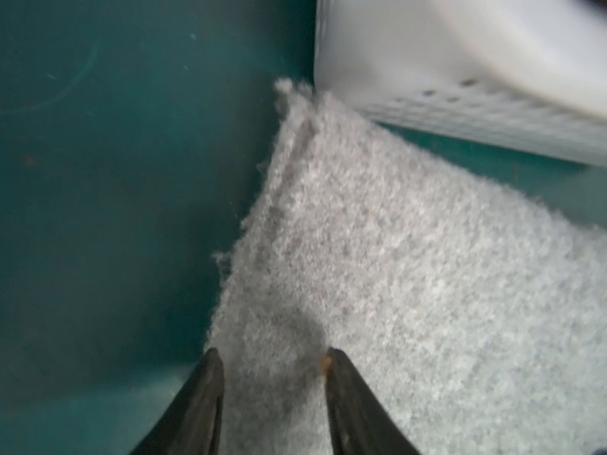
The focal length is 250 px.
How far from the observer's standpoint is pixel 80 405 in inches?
3.81

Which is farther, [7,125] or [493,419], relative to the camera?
[493,419]

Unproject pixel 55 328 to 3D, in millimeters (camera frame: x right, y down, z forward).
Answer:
(-99, 38, 93)

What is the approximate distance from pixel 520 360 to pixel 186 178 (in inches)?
6.55

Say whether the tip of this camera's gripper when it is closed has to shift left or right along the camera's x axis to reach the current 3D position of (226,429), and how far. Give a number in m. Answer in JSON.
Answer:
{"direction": "left", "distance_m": 0.023}

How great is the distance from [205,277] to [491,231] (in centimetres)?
12.4

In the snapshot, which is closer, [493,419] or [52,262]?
[52,262]

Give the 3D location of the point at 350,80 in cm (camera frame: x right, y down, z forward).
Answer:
(1.5, -4.4, 8.3)

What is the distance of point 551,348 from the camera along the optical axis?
12.9cm

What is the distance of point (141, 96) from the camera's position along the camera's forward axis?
3.99 inches

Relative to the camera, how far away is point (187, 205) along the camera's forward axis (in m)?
0.111

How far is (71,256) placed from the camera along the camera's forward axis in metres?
0.094

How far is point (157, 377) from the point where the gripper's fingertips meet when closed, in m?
0.058

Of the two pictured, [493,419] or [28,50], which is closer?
[28,50]

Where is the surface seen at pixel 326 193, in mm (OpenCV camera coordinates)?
(8, -12, 99)

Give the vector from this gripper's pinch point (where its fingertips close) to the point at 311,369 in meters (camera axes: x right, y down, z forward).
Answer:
(0.013, 0.007, 0.013)

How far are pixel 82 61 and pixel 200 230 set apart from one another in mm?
80

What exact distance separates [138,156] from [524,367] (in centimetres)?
19.0

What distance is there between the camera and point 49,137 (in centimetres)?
8.9

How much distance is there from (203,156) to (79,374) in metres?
0.100

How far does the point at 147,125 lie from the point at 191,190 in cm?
3.1

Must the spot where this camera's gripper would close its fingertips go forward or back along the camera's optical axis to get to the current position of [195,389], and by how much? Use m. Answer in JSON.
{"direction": "back", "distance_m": 0.024}

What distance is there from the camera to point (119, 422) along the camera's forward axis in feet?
0.336

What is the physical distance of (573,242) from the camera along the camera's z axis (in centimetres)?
12.9

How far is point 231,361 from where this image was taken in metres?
0.107
